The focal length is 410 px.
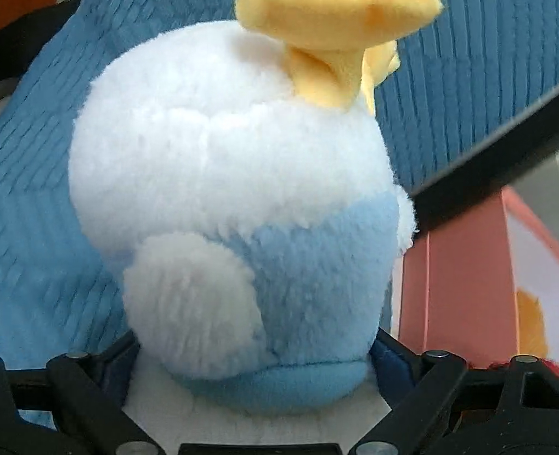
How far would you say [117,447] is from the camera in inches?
2.32

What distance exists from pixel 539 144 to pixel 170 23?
0.31 meters

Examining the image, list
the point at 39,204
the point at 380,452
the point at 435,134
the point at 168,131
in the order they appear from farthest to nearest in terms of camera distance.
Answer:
1. the point at 435,134
2. the point at 39,204
3. the point at 168,131
4. the point at 380,452

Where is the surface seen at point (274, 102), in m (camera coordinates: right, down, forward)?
(-0.001, -0.028, 0.088)

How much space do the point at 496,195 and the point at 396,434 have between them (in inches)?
12.48

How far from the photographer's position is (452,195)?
0.35 m

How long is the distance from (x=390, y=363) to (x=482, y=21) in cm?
27.1

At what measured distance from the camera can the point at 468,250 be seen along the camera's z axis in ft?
1.08

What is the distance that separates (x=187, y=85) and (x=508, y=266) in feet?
0.96

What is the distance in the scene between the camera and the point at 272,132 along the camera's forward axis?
0.09 meters

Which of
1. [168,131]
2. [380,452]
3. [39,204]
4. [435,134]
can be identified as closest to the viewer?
[380,452]

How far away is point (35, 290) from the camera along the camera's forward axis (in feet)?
0.67

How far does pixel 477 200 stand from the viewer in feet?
1.10

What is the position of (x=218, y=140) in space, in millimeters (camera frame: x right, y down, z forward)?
(-13, -19, 86)

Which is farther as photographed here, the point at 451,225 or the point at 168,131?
the point at 451,225

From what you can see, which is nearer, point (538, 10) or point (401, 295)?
point (538, 10)

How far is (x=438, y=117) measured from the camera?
1.101ft

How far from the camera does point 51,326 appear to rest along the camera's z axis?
0.664 feet

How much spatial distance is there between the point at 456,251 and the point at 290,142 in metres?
0.30

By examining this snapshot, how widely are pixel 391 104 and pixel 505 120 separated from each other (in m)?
0.10

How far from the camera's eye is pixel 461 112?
326 mm

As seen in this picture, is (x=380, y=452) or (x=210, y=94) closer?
(x=380, y=452)

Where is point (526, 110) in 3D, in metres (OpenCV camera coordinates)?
(0.211, -0.100, 0.293)
